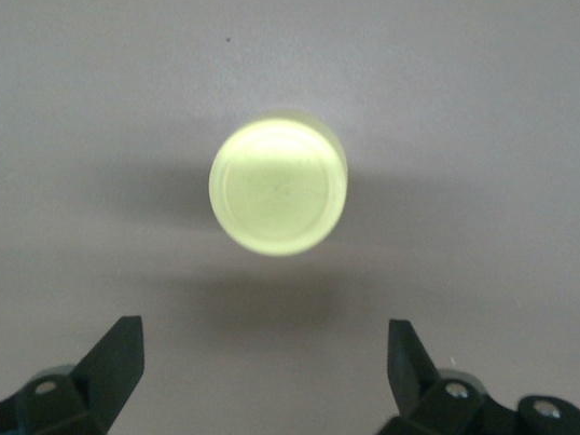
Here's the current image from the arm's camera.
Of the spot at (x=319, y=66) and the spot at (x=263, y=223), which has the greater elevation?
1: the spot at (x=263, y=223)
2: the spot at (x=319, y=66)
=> 1
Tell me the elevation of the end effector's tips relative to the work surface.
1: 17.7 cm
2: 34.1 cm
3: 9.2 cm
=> 3
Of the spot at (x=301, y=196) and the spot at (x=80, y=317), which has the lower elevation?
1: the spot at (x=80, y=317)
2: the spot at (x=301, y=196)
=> 1
